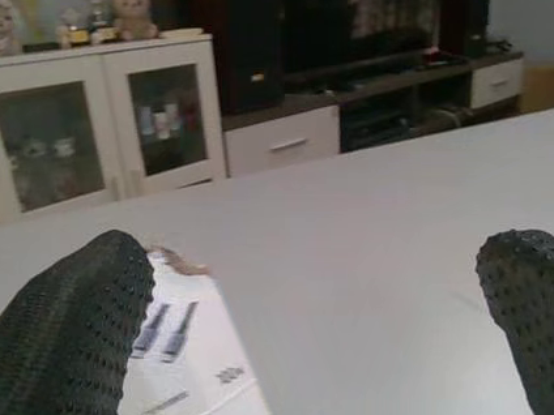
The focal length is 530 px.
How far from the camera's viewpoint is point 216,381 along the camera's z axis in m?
0.276

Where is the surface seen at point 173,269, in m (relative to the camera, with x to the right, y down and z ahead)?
(-0.056, 0.034, 0.288)

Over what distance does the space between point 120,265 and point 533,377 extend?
0.070 meters

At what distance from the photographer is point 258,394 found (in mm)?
291

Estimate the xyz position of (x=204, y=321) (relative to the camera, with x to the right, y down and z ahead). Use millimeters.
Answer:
(-39, 61, 285)

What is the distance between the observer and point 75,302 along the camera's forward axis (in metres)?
0.072

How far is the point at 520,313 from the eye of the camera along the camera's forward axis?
0.295 ft

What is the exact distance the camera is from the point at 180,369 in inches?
10.56

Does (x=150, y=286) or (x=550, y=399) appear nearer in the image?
(x=550, y=399)

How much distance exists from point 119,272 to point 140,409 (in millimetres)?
194

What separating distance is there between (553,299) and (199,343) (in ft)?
0.726

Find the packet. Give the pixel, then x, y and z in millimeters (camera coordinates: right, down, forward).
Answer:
(183, 401), at (-47, 97, 264)

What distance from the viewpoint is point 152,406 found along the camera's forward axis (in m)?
0.258

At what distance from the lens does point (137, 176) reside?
4.273 ft

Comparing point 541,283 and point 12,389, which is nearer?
point 12,389

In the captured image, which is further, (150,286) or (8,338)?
(150,286)

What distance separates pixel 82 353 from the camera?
0.232 ft
